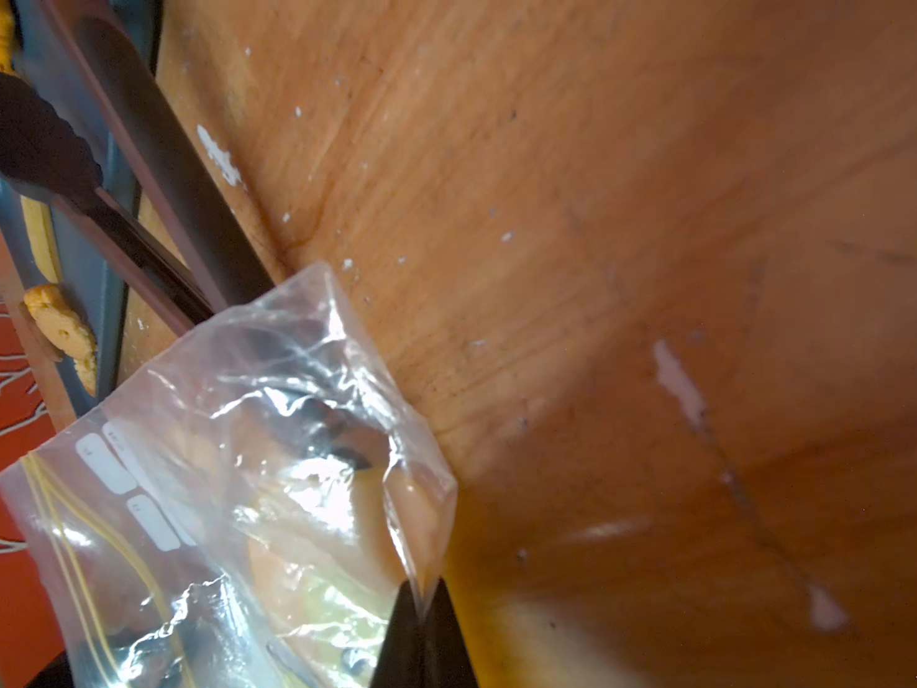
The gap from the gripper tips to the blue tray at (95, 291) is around 0.273 m.
